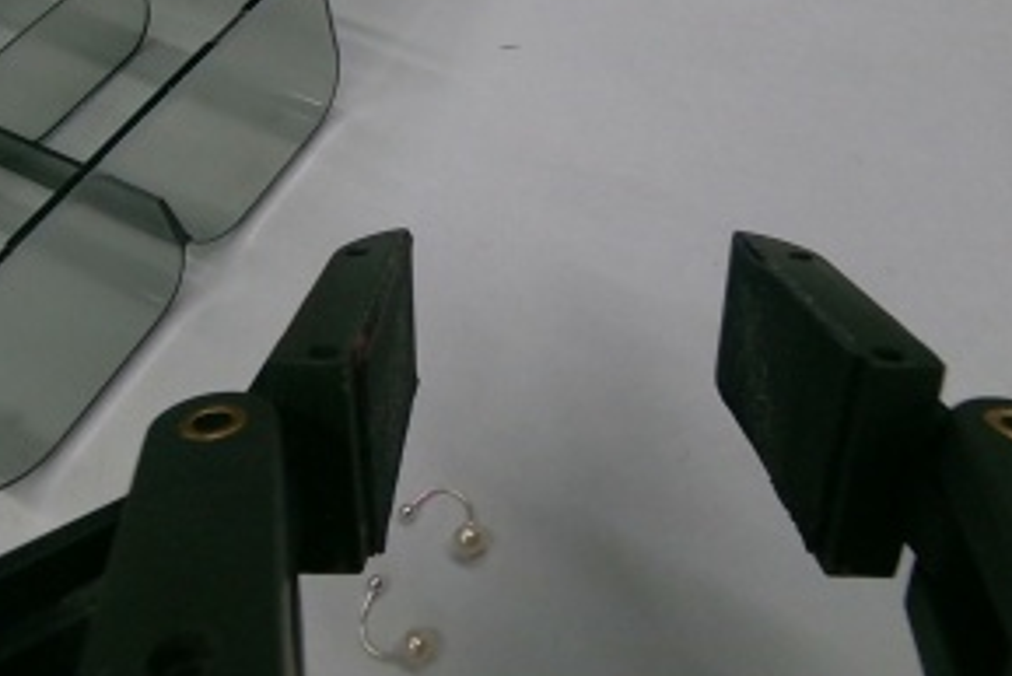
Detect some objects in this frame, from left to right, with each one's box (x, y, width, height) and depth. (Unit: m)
1. pearl earring: [357, 574, 84, 95]; 0.129 m
2. pearl earring: [399, 487, 91, 77]; 0.138 m

